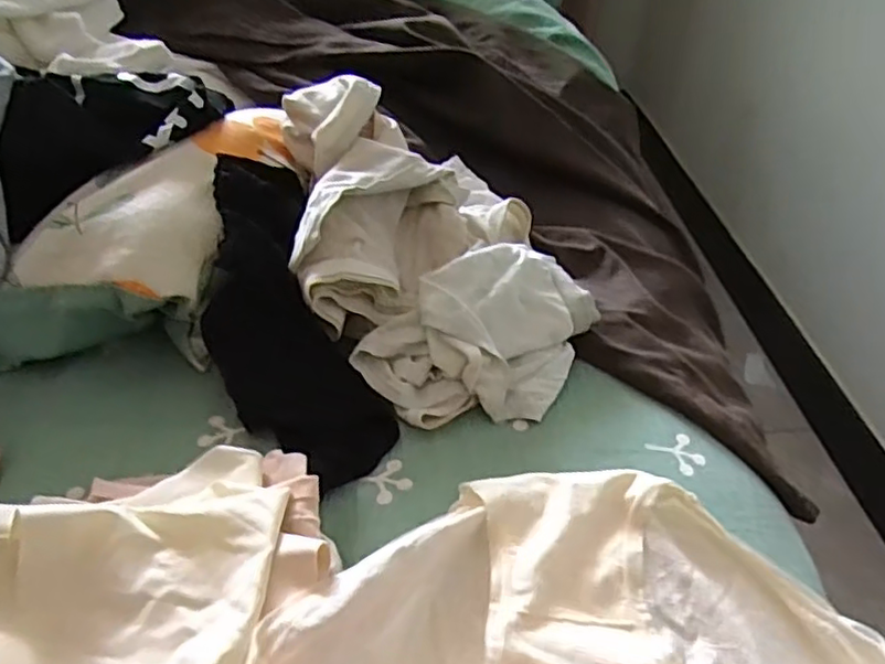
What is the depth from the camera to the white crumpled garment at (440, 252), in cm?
50.3
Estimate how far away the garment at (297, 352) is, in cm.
47.0
